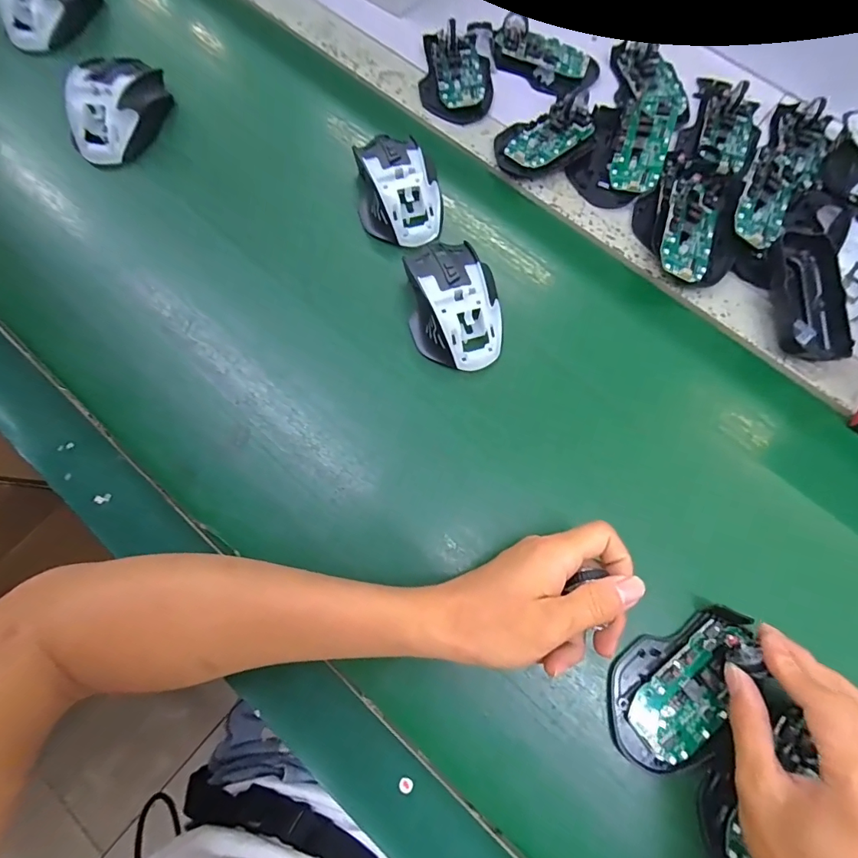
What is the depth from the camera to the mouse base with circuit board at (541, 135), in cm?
41.8
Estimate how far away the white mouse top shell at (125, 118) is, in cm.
40.7
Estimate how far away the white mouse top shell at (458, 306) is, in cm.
35.1
